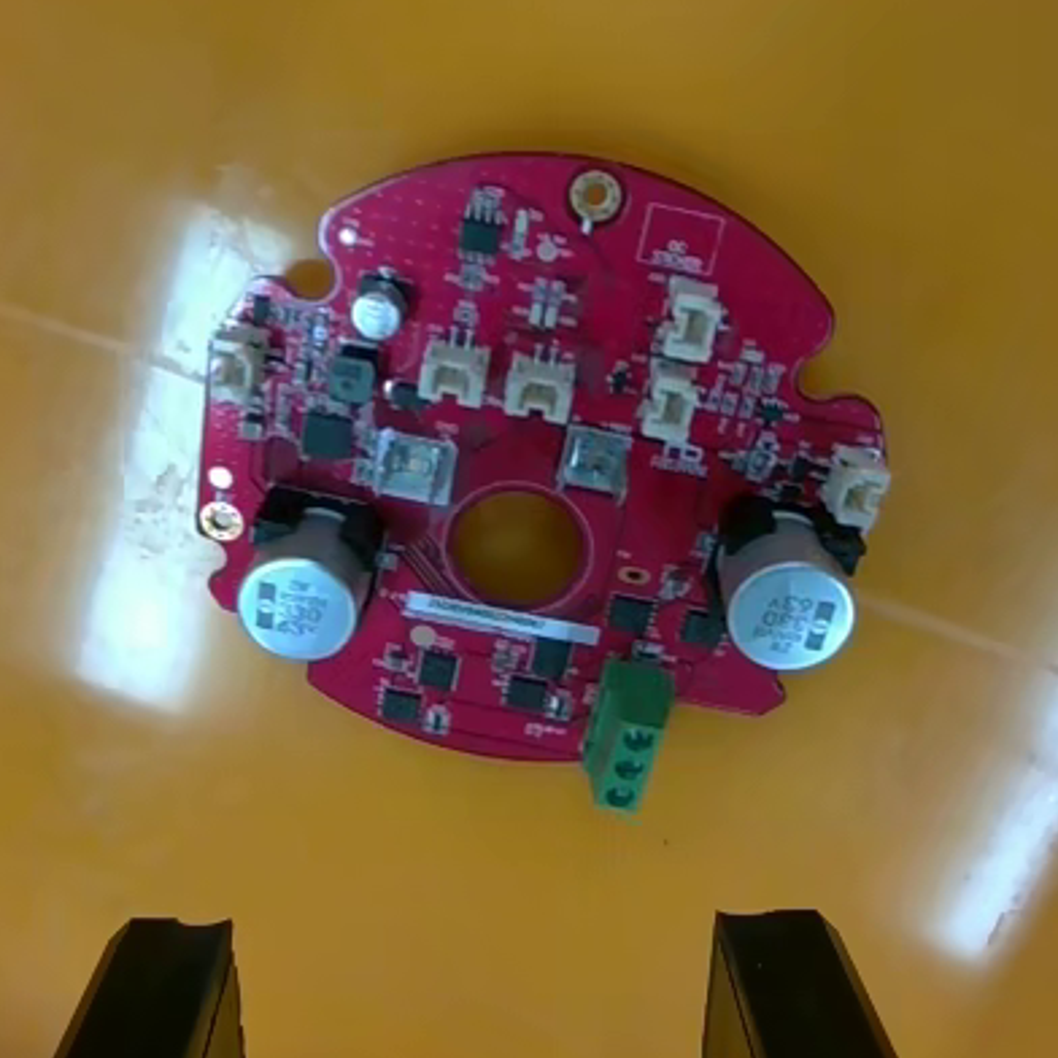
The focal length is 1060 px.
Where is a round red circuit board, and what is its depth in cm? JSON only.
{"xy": [527, 476], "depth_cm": 14.4}
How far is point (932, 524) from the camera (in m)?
0.15
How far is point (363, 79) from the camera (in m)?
0.14
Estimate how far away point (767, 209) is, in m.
0.14
